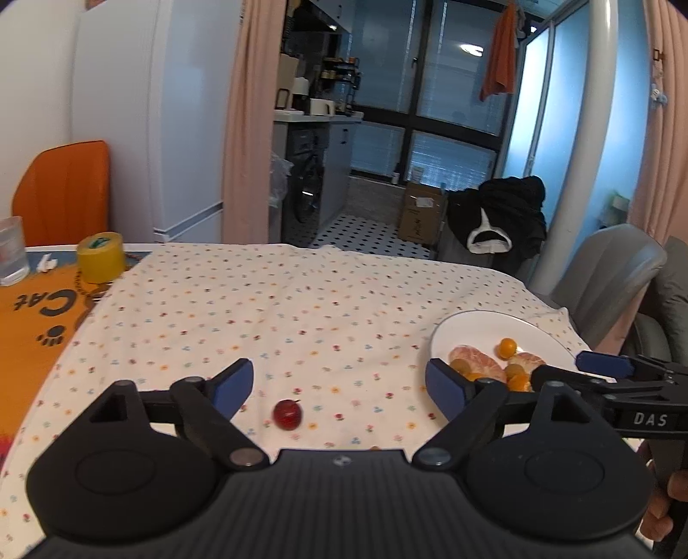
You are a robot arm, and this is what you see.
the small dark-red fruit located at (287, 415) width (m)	0.025
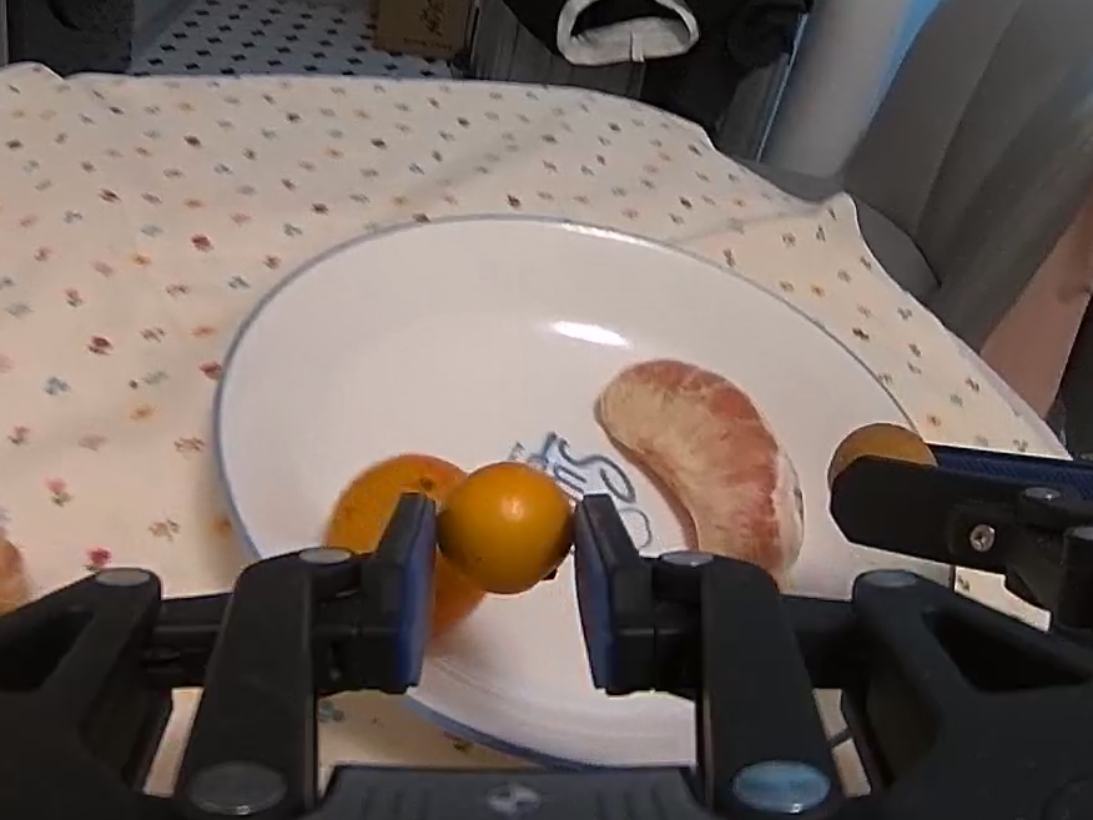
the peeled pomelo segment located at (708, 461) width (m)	0.040
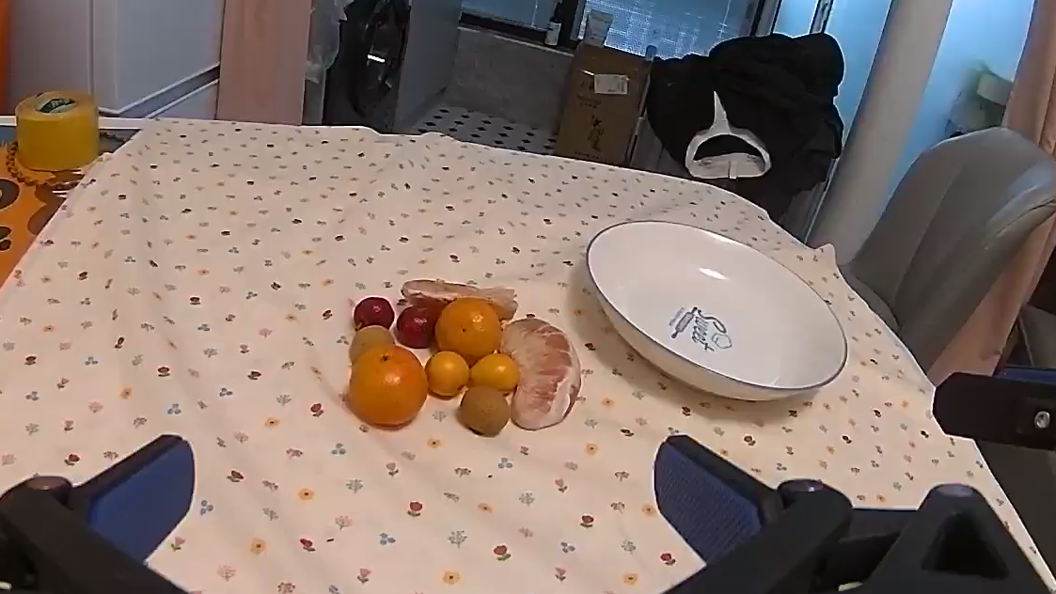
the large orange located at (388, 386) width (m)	0.042
